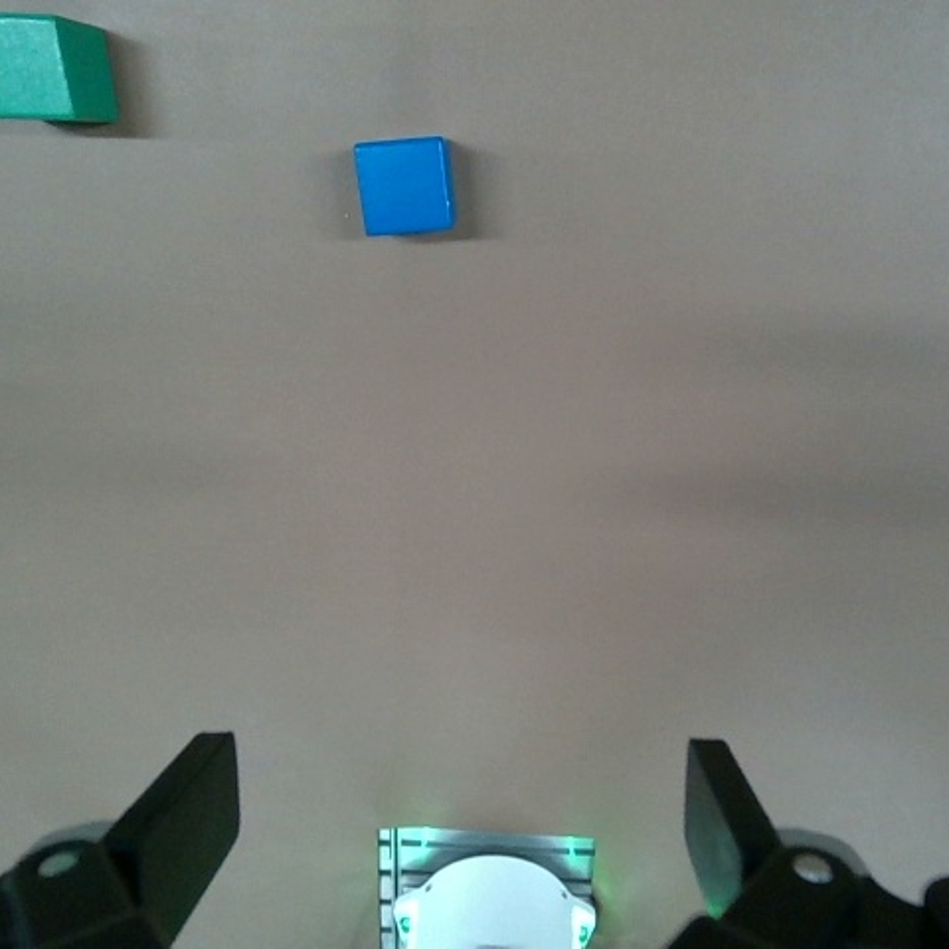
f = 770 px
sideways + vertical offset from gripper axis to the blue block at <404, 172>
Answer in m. It's 0.051 m to the left and 0.196 m up in the gripper's frame.
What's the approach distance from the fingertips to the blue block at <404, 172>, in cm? Around 28.1 cm forward.
